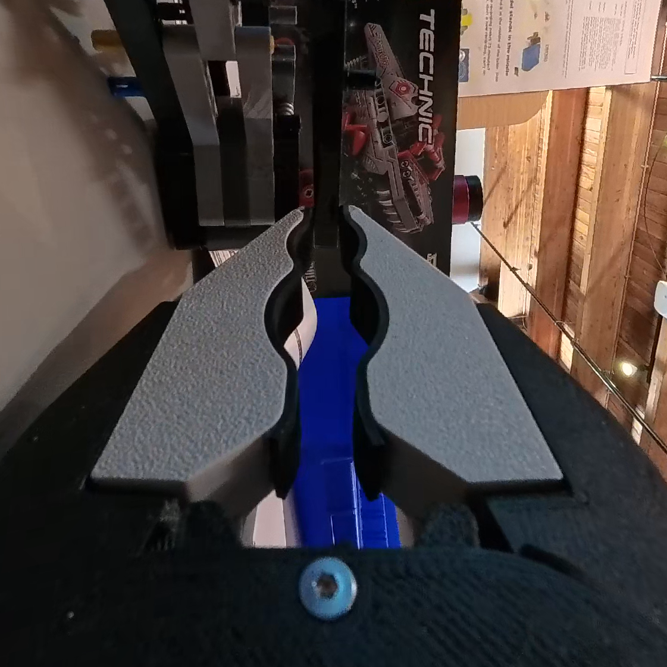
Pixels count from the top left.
<question>Guess how far the point at [628, 193] is from the lens. Reply in plain English.</question>
<answer>Approximately 169.0 inches.</answer>
<question>Is the distance from the camera to the point at [115, 329] greater than the distance to the point at [149, 442]?</question>
<answer>yes</answer>
<question>Work out which of the point at [315, 217] and the point at [597, 221] is closer to the camera. Reply in plain English.</question>
<answer>The point at [315, 217] is in front.</answer>
<question>How far does the point at [353, 555] lie from the point of view of this shot? Reply in plain English.</question>
<answer>Maybe 2.3 inches.</answer>
<question>The point at [579, 415] is how far from the camera? Reply in plain English.</question>
<answer>The camera is 3.0 inches from the point at [579, 415].</answer>
<question>What distance is there between the point at [149, 442] and the point at [315, 217]? Reply in plain English.</question>
<answer>Around 3.4 inches.</answer>
<question>Please give distance of the point at [597, 221] from the point at [628, 193]. Reply in plain English.</question>
<answer>13.7 inches or so.</answer>
